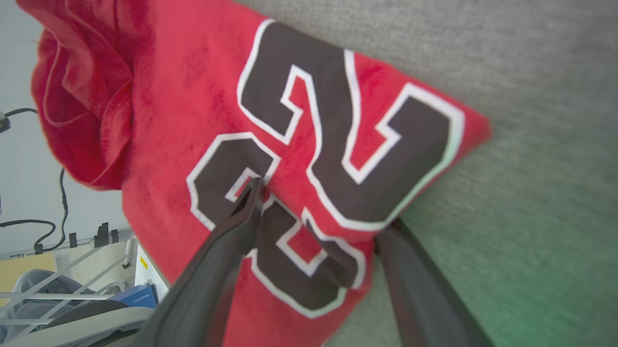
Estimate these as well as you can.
Input: Next, the distance between the garment located at x=183, y=97 and pixel x=426, y=203. In millimeters, please. A rough figure will do.
Output: A straight line from the garment located at x=183, y=97 to pixel x=426, y=203 would be 123 mm long.
Input: From the camera, how far is the garment located at x=183, y=97, in millimeters? A rough figure will do.
Output: The photo places the garment located at x=183, y=97 at a depth of 122 mm.
Input: How far does pixel x=424, y=19 lie from the point of view of this shot, in millimeters? A rough figure will do.
Output: From the lens, pixel x=424, y=19 is about 63 mm away.
Input: What is the distance between pixel x=443, y=60 and pixel x=415, y=45, measured point to point, in millimeters? A rough figure will do.
Output: A straight line from pixel x=443, y=60 to pixel x=415, y=45 would be 9 mm long.
Input: Please determine how far apart pixel x=452, y=45 and pixel x=187, y=153 are. In millimeters, please. A rough figure will do.
Output: The vector from pixel x=452, y=45 to pixel x=187, y=153 has a length of 123 mm.
Input: Pixel x=443, y=60: less than 120 mm from camera?
Output: yes
